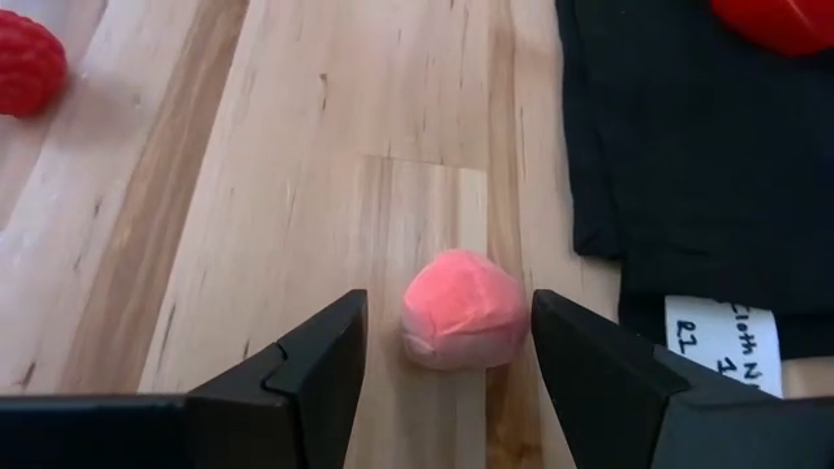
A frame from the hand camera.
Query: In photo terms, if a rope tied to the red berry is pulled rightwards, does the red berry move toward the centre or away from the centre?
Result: toward the centre
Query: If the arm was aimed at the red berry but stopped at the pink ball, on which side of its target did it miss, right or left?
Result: right
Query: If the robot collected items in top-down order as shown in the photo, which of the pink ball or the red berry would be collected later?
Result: the pink ball
